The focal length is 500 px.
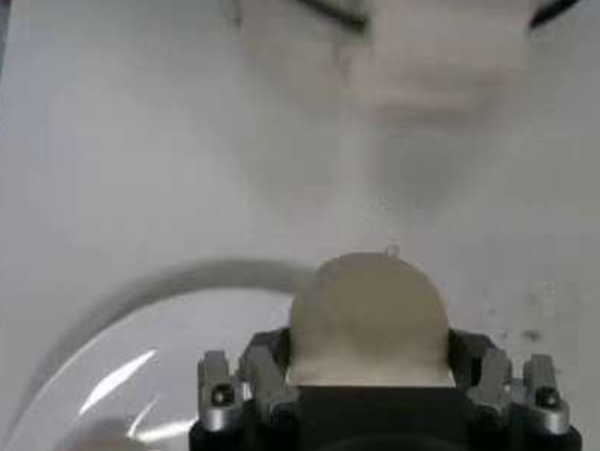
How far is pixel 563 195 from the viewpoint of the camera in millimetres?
424

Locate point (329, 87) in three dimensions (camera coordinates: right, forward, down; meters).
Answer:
(0.024, 0.385, -0.107)

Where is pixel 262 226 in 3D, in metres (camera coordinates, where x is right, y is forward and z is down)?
(-0.030, 0.410, 0.001)

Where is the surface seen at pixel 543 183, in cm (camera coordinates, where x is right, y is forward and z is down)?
(21.8, 42.6, -3.8)

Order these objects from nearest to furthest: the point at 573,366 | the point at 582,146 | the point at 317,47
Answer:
1. the point at 317,47
2. the point at 573,366
3. the point at 582,146

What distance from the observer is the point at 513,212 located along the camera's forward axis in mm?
420

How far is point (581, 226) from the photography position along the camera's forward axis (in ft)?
1.376

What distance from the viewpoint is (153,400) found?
14.72 inches

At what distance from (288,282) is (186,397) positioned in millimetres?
114

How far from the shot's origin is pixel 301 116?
0.429 m

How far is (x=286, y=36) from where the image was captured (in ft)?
1.143

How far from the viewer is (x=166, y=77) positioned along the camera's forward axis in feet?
1.413

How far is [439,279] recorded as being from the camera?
40.7 centimetres

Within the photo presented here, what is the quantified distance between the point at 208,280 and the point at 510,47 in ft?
0.901

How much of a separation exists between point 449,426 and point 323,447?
0.131 feet

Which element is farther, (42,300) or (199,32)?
(199,32)

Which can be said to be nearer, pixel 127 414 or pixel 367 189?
pixel 127 414

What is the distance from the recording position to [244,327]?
375 mm

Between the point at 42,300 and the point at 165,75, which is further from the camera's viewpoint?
the point at 165,75

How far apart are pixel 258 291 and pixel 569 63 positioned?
358 mm

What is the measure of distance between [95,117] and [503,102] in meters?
0.354

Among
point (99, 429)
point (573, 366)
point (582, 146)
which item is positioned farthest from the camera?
point (582, 146)

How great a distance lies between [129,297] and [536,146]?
37.0cm
